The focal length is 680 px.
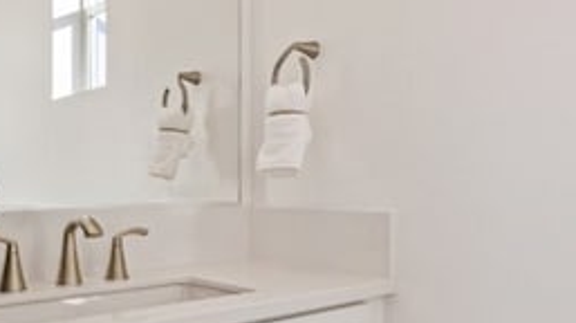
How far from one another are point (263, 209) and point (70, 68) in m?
0.58

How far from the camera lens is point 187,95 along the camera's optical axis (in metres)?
1.82

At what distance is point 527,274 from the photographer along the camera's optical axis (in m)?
1.19

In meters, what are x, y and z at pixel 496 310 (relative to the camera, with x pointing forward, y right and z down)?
(1.25, 0.40, 0.29)

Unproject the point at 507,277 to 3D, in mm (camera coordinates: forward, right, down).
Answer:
(1228, 415, 218)

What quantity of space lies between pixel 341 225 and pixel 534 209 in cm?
51

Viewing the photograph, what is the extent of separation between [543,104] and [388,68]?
15.8 inches

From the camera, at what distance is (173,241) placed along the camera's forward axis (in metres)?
1.77

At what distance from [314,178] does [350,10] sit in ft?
1.35

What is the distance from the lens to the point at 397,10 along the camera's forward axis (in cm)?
147

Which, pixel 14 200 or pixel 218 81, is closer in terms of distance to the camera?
pixel 14 200

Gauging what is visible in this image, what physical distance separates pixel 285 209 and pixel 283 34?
450 mm

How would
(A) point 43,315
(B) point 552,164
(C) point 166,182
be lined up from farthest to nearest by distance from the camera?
(C) point 166,182 > (A) point 43,315 > (B) point 552,164

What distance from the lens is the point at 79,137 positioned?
1.61 metres

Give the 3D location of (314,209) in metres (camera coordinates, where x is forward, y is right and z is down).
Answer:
(1.67, 0.07, 0.12)

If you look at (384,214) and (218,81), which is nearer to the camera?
(384,214)

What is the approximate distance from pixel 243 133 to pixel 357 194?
46 cm

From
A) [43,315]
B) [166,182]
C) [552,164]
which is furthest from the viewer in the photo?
[166,182]

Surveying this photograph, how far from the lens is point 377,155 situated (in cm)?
151

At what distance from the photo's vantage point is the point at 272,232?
181cm

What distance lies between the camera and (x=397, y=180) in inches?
57.4

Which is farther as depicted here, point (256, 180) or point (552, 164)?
point (256, 180)

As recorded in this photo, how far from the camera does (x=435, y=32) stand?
1384 millimetres
